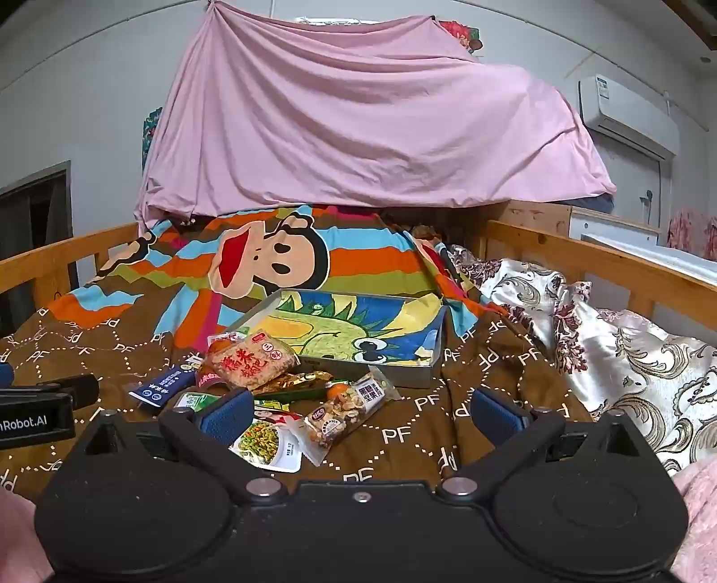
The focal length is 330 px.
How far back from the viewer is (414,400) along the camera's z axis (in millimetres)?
407

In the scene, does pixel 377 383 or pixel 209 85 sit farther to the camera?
pixel 209 85

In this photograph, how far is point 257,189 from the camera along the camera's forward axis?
97.0cm

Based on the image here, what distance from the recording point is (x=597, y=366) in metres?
0.35

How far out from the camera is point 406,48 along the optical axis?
1.04 m

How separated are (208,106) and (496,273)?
1127 millimetres

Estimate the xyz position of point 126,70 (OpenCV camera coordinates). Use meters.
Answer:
(-1.079, -1.089, 0.935)

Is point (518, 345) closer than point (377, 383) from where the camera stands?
No

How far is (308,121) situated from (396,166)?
1.076ft

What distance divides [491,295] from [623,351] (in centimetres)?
33.8

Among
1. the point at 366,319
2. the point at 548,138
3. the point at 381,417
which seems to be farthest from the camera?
the point at 548,138

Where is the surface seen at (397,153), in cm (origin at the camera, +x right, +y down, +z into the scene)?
(9.8, -44.2, 87.9)

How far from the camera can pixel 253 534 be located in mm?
43

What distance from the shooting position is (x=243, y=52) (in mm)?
911

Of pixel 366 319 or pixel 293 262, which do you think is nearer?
pixel 366 319

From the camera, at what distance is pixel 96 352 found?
0.37 m

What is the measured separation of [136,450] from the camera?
0.06m

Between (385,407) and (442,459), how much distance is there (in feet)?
0.39

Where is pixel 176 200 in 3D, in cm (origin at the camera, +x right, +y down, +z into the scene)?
(-59.9, -34.7, 91.8)

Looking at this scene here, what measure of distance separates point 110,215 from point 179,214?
1.992ft

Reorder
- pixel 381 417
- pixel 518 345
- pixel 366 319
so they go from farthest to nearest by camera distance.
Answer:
pixel 366 319 → pixel 518 345 → pixel 381 417

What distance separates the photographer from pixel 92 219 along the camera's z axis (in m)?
1.14

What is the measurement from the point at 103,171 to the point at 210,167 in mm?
675
